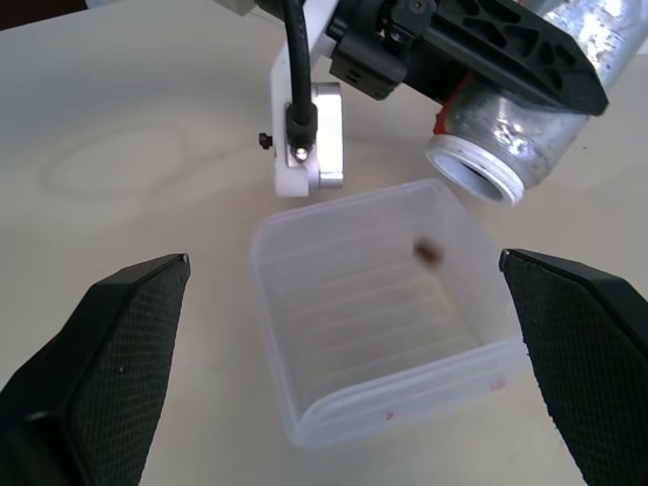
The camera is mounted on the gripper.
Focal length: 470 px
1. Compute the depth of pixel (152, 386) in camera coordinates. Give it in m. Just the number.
0.078
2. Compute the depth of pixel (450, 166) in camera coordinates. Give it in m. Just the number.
0.205
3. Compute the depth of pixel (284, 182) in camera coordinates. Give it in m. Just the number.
0.163
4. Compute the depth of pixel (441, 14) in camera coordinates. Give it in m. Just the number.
0.158
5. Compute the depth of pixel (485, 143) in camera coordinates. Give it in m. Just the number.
0.181
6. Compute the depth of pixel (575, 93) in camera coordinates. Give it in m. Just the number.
0.172
